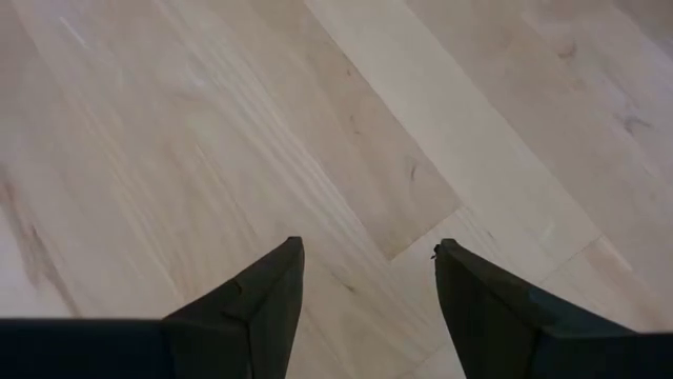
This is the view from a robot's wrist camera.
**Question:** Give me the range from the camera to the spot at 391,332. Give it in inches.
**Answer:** I'd estimate 6.3 in.

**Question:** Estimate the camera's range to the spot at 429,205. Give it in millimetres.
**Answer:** I'd estimate 171 mm.

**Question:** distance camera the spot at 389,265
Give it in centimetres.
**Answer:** It's 16.6 cm away.

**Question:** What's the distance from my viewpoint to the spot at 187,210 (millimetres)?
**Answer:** Close to 174 mm.

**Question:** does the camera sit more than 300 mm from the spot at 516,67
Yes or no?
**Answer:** no

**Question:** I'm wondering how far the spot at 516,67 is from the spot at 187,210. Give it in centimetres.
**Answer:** About 19.1 cm apart.

